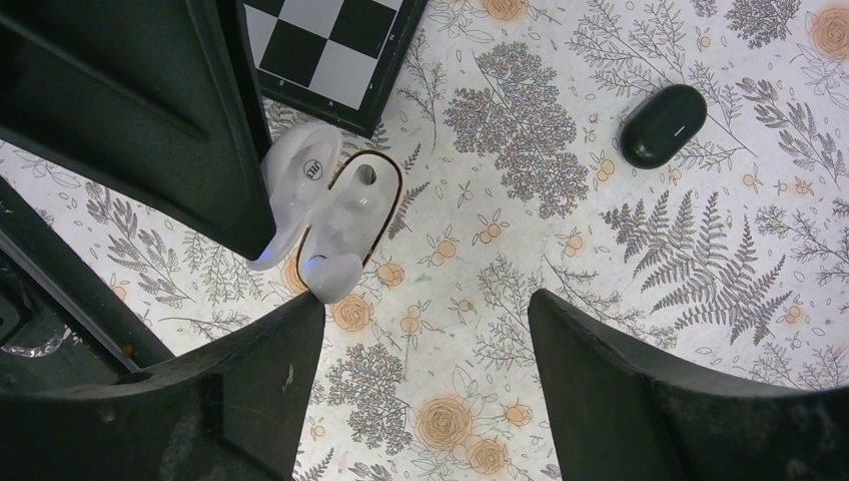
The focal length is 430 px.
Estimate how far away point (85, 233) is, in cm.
30.5
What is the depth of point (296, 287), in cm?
31.2
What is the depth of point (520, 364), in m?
0.319
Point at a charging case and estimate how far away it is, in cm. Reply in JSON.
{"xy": [331, 209], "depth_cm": 14.6}
